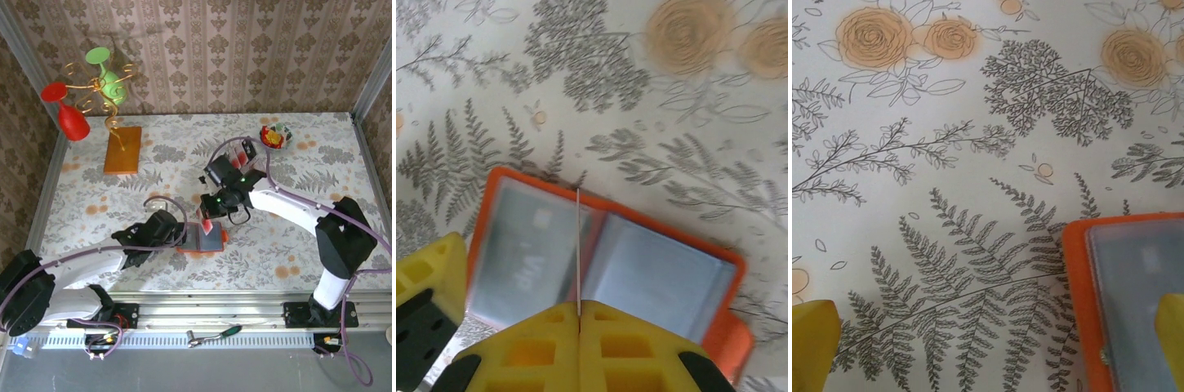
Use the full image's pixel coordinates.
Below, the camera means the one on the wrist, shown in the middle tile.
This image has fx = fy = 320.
From where this photo was taken, how far away is the spot at (493, 154)? I need it in cm. Reply in plain English. -> Close to 20.9cm.
Depth check: which is nearer the camera, the spot at (712, 30) or the spot at (501, 261)? Reply in plain English. -> The spot at (712, 30) is the nearer one.
depth of the spot at (510, 145)
I need it in cm. Reply in plain English. -> Approximately 20.3cm.
Could you estimate how far the spot at (679, 152) is from the camera? I need it in cm. Reply in plain English. -> Looks like 16.9cm.
Compute the depth of the spot at (568, 81) in camera coordinates. I need it in cm. Reply in plain English. -> That's 18.5cm.
how far is it the spot at (510, 145) to the spot at (679, 152)
I need it in cm. Reply in plain English. -> Estimated: 10.4cm.
